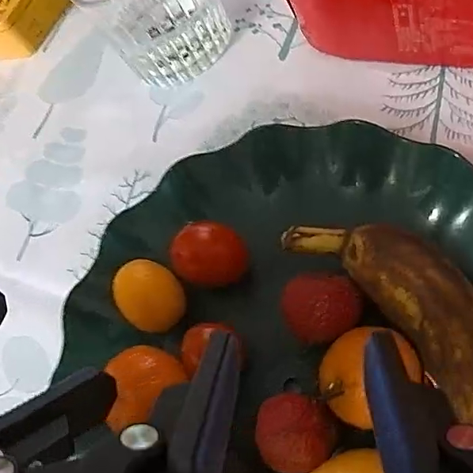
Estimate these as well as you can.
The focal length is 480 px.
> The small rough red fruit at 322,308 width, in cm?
The small rough red fruit at 322,308: about 3.4 centimetres.
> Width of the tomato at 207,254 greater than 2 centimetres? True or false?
true
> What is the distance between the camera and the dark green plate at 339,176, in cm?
23.1 centimetres.
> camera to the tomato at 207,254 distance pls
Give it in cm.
Maybe 21.6 centimetres.
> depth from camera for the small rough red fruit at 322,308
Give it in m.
Roughly 0.190 metres.
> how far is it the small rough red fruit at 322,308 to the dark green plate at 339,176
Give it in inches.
Just about 2.8 inches.
